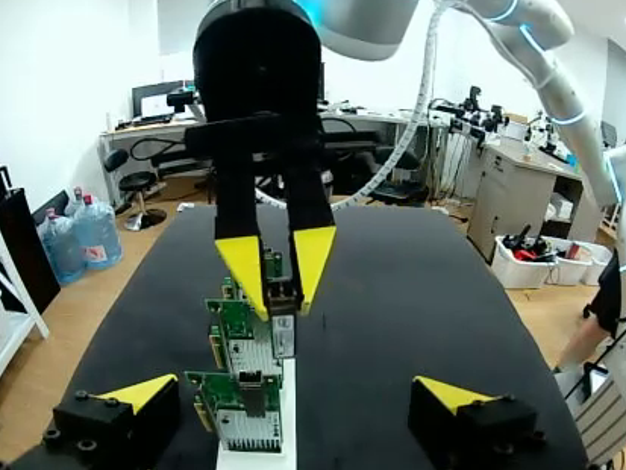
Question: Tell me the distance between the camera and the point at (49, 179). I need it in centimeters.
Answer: 171.6 cm

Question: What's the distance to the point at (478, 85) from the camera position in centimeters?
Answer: 261.1 cm

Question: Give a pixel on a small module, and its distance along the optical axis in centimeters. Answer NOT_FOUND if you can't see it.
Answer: (279, 326), 15.6 cm

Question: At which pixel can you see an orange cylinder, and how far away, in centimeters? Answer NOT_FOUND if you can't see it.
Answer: NOT_FOUND

